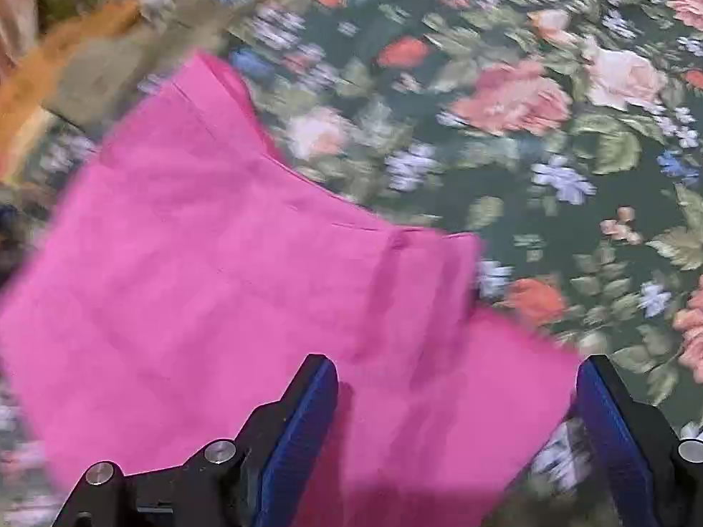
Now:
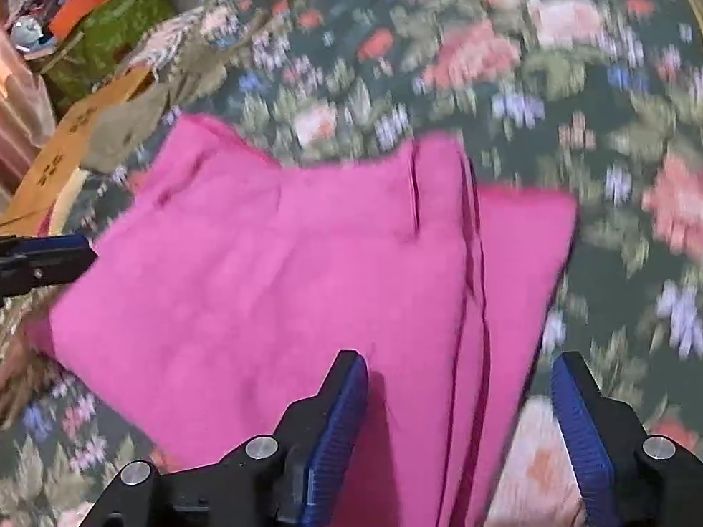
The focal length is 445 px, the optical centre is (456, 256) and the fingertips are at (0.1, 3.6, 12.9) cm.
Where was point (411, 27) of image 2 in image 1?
[448, 41]
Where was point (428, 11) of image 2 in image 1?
[470, 24]
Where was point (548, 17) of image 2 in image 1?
[603, 67]
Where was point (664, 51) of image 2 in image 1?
out of view
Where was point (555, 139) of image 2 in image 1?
[598, 233]
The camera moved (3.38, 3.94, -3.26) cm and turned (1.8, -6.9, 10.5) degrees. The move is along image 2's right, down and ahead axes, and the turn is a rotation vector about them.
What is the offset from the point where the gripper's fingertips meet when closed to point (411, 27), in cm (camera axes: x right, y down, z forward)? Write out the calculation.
Same point in image 1: (448, 41)
Lens distortion: large, but it mostly cancels out here
Corrected for the turn = (448, 41) rotated by (-1.8, 6.9, -10.5) degrees = (464, 58)
Parallax in x = 464 − 411 = 53 px
Pixels from centre = 464 − 456 = 8 px
Depth = (focal length × move right − pixels from centre × move ahead) / parallax = (445 × 3.38 − 8 × (-3.26)) / 53 = (1504.1 − (-26.08)) / 53 = 1530.18 / 53 = 28.9 cm
Right of the camera ≈ -3.2 cm
Down from the camera ≈ -16.5 cm
From the fingertips = (right, down, depth) − fingertips = (-3.2, -16.5, 28.9) − (0.1, 3.6, 12.9) = (-3.3, -20.1, 16.0) cm
Between the fingers? no
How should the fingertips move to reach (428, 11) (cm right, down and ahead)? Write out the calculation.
Same point in image 1: (470, 24)
Lens distortion: large, but it mostly cancels out here
Corrected for the turn = (470, 24) rotated by (-1.8, 6.9, -10.5) degrees = (482, 37)
Parallax in x = 482 − 428 = 54 px
Pixels from centre = 482 − 456 = 26 px
Depth = (focal length × move right − pixels from centre × move ahead) / parallax = (445 × 3.38 − 26 × (-3.26)) / 54 = (1504.1 − (-84.76)) / 54 = 1588.86 / 54 = 29.4 cm
Right of the camera ≈ -2.1 cm
Down from the camera ≈ -18.3 cm
From the fingertips = (right, down, depth) − fingertips = (-2.1, -18.3, 29.4) − (0.1, 3.6, 12.9) = (-2.2, -21.9, 16.5) cm
Between the fingers? no
